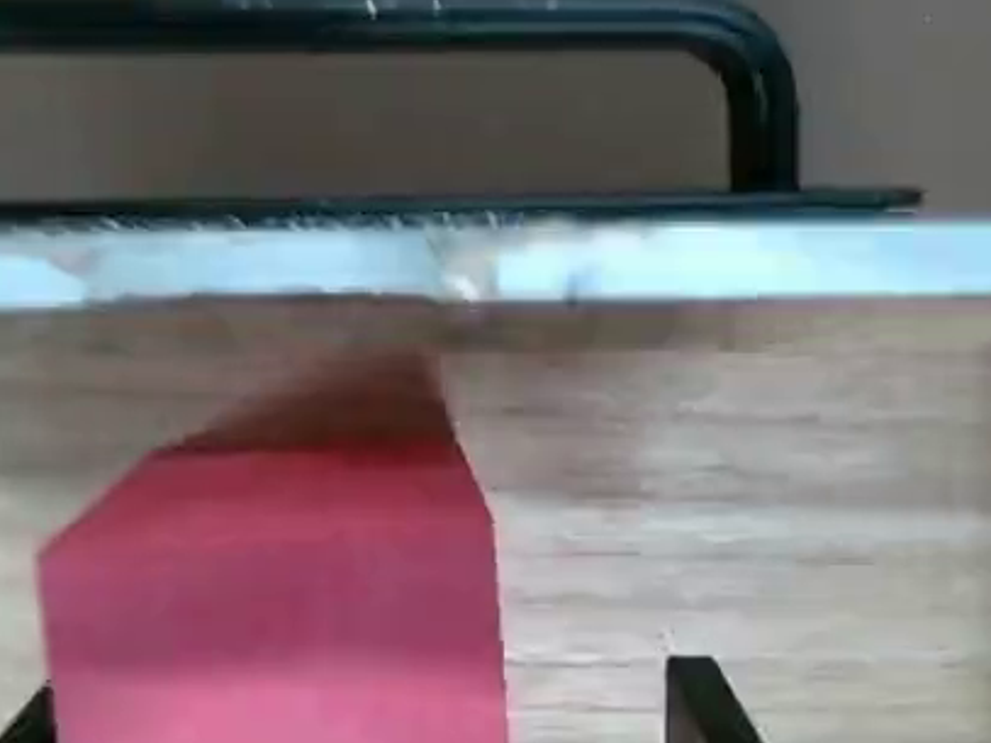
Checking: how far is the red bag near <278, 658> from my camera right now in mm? 114 mm
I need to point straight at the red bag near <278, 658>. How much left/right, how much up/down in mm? Left 12 mm; up 20 mm
